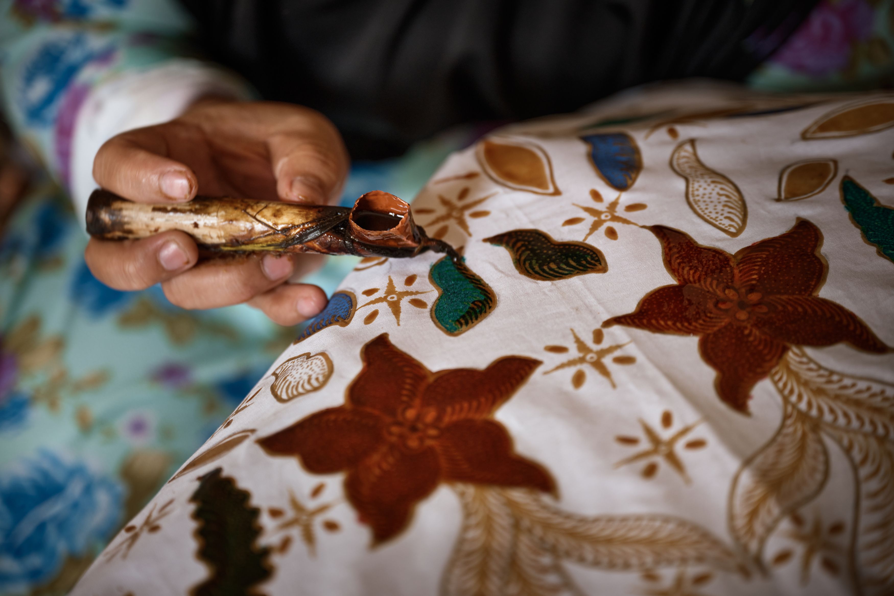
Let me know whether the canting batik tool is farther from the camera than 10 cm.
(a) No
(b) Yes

b

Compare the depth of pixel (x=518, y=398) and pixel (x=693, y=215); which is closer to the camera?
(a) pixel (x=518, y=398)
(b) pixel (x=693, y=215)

a

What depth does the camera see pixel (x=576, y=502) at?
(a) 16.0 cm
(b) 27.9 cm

a

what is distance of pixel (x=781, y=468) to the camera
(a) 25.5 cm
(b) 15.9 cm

b

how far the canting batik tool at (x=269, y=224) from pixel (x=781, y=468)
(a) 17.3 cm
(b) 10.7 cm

a

